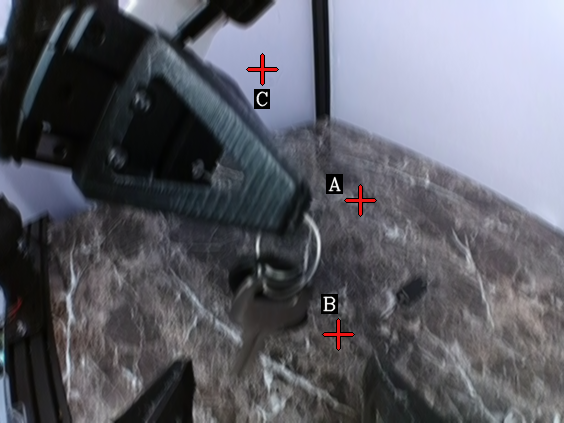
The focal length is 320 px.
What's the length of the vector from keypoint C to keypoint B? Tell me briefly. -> About 60.4 centimetres.
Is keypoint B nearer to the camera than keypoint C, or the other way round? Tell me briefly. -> Closer: keypoint B
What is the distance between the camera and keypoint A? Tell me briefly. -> 49.4 centimetres, roughly.
